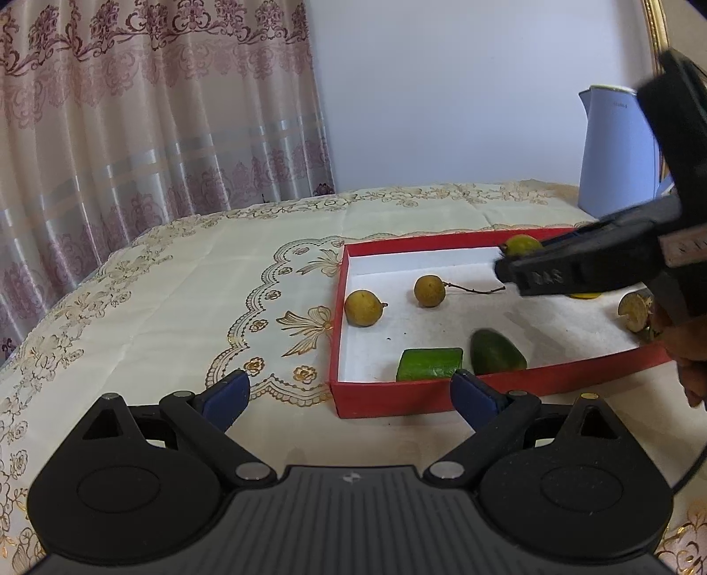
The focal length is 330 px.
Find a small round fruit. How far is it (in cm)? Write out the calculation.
Location: (431, 292)
Opposite edges: (429, 275), (429, 307)
Span in the image = 307 − 275 = 32 px
True span ≈ 2.7 cm
Distance = focal length × true span ÷ span in the image = 330 × 2.7 ÷ 32 = 27.8 cm
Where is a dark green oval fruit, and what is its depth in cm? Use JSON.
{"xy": [494, 354], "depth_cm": 18.6}
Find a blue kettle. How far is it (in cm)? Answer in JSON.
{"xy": [619, 176], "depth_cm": 37.4}
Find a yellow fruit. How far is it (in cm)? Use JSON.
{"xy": [514, 244], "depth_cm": 22.2}
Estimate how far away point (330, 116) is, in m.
1.22
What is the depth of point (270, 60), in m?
0.96
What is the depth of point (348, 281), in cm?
31.9
